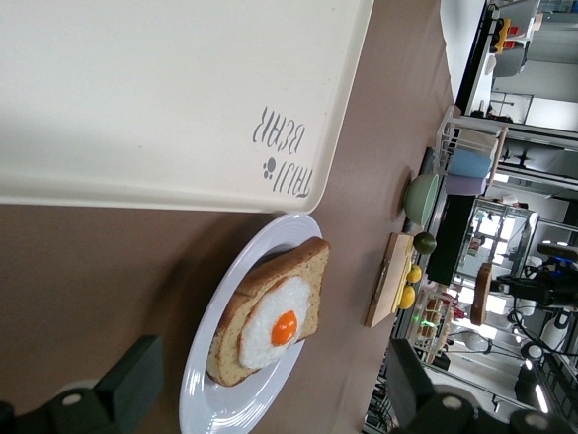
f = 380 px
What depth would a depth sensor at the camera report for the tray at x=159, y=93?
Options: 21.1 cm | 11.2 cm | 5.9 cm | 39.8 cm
21.1 cm

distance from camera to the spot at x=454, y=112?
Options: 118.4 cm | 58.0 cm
118.4 cm

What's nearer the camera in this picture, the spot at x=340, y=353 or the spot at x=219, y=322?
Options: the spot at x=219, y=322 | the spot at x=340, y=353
the spot at x=219, y=322

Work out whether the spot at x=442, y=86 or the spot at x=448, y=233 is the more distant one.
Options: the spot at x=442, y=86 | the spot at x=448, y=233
the spot at x=448, y=233

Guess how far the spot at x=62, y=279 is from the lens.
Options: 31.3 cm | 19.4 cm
19.4 cm

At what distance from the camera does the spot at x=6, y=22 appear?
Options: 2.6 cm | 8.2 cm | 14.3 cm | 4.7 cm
14.3 cm

